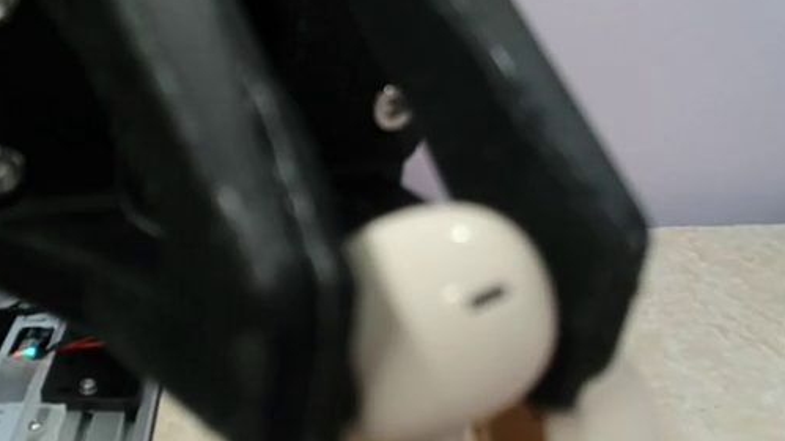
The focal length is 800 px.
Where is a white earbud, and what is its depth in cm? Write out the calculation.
Position in the image: (458, 320)
Endpoints: (446, 206), (461, 430)
Apparent span = √((461 − 446)² + (430 − 206)²) = 225 px
Physical span ≈ 1.5 cm
Distance = focal length × physical span / apparent span = 800 × 1.5 / 225 = 5.3 cm
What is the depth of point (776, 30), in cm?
80.3
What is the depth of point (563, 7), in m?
0.769
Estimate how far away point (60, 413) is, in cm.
50.8
